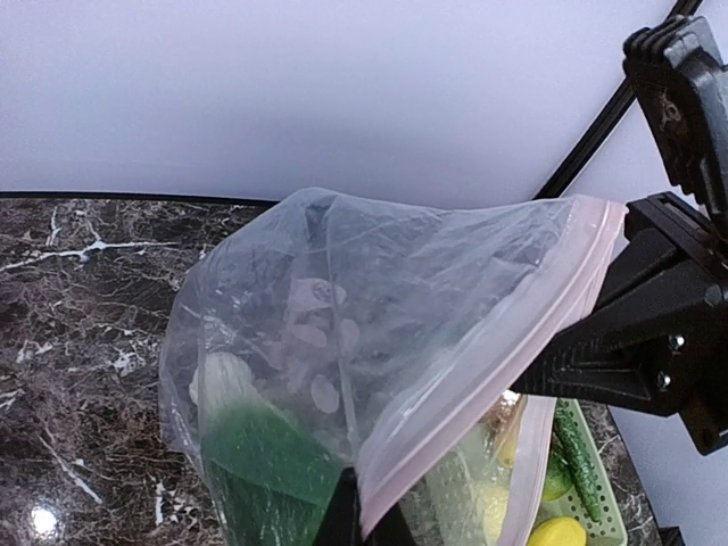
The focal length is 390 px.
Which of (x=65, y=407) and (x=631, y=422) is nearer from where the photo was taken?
(x=65, y=407)

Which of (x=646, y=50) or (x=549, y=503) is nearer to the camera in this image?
(x=646, y=50)

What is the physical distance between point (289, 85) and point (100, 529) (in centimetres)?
52.2

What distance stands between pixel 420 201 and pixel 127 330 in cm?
51.9

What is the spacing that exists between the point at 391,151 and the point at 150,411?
1.584 ft

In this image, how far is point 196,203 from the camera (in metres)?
0.509

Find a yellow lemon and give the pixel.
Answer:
(557, 532)

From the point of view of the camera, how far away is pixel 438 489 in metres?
0.364

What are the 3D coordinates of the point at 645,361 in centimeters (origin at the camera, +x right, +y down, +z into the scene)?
(11.6, 3.4, 12.3)

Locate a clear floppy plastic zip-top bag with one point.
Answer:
(375, 296)

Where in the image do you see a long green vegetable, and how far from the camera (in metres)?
(575, 449), 0.379 metres

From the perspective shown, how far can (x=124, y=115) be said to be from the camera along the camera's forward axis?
0.405 metres

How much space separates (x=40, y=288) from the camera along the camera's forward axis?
33.9 centimetres

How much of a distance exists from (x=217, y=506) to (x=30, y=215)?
425 millimetres

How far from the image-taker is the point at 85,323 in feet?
1.123

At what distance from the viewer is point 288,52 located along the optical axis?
1.363 ft

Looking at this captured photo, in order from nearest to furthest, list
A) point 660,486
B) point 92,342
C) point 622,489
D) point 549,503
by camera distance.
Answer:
point 92,342
point 549,503
point 622,489
point 660,486

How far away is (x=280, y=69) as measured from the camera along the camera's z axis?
1.413 ft

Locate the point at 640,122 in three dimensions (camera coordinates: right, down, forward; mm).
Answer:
(548, -291, 568)

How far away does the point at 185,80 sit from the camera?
0.401 meters

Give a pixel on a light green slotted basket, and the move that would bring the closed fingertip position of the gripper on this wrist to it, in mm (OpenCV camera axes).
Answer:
[609, 501], offset (300, 215, 248)
